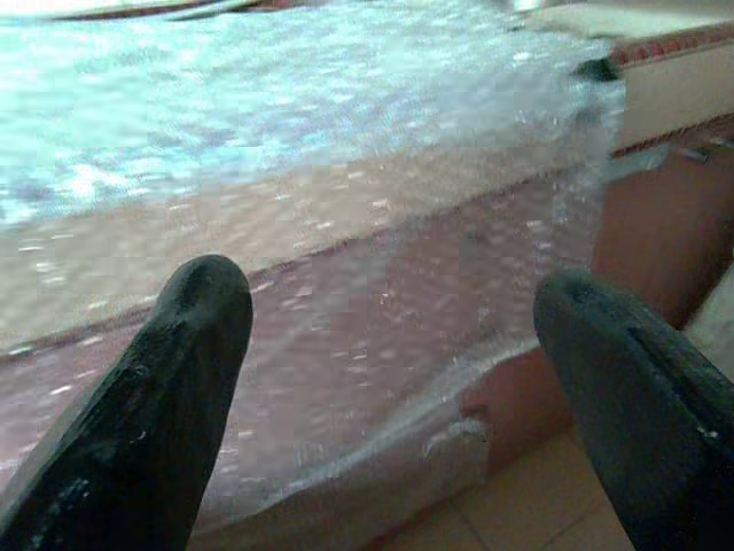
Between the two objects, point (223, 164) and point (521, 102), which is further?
point (521, 102)

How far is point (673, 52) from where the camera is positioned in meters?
0.299

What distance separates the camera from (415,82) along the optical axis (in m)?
0.229

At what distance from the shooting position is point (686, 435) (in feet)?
0.197

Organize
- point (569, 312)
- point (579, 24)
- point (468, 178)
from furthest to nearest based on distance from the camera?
point (579, 24) > point (468, 178) > point (569, 312)

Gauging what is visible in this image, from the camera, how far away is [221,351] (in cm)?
8.5

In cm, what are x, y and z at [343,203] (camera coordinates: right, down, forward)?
(-1.3, -3.7, 23.6)

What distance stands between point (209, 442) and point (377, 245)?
19.7 centimetres

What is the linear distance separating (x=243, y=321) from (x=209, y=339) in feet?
0.068

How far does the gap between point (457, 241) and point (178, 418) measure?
0.803 feet

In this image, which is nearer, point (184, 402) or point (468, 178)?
point (184, 402)

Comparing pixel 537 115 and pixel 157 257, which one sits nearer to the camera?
pixel 157 257

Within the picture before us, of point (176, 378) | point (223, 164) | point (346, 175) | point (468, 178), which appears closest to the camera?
point (176, 378)

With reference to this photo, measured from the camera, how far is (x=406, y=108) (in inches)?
8.81

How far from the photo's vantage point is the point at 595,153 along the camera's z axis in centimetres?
29.5

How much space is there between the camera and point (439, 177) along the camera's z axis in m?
0.252

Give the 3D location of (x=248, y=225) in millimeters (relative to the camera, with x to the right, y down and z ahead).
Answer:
(-58, -24, 221)

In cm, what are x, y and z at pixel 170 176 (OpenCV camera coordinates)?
(-8.2, -4.1, 19.0)

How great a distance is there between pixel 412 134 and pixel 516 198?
0.095 metres

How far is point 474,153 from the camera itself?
0.250m

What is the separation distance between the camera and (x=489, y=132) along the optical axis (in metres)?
0.246

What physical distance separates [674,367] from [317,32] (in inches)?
10.67

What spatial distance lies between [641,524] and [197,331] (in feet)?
0.245
